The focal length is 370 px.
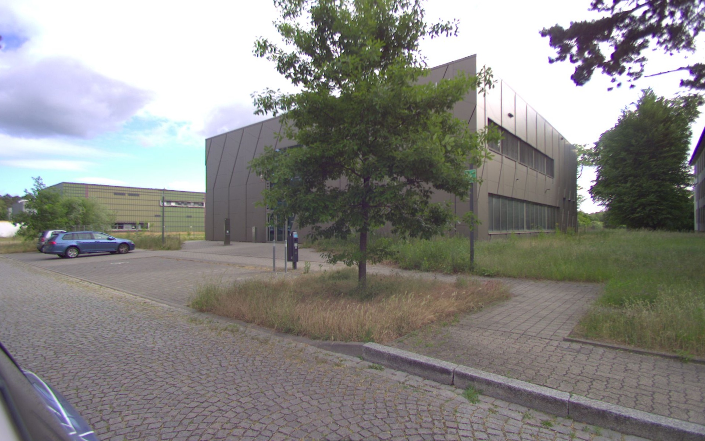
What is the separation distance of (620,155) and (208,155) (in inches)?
1800

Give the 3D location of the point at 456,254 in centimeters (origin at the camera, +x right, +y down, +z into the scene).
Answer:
(346, 109, 1162)

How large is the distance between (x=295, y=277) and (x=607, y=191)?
43735mm

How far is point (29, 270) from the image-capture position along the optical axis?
15391 millimetres

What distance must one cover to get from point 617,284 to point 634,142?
40885 millimetres

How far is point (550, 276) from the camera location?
995 cm

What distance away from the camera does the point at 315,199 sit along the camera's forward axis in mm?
6662

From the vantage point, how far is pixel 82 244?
21075 mm

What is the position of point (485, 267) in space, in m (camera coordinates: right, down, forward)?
(4.14, 1.41, 10.95)

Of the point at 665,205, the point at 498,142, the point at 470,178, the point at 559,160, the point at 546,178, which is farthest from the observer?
the point at 665,205

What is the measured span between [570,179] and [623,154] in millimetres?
7728

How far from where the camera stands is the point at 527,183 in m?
25.6

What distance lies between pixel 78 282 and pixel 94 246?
11.8m

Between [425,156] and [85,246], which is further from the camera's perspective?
[85,246]

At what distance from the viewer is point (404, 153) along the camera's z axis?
6589mm

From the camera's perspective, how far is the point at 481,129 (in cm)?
721

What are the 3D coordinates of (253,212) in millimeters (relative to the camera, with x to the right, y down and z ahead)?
(-7992, -531, 31220)

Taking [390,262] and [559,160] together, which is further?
[559,160]

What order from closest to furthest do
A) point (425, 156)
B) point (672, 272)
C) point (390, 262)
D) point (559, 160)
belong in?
point (425, 156), point (672, 272), point (390, 262), point (559, 160)

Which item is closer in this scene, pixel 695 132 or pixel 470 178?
pixel 470 178

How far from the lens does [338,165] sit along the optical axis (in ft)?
27.6

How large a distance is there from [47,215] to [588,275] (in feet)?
118

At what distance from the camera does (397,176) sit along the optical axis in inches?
258
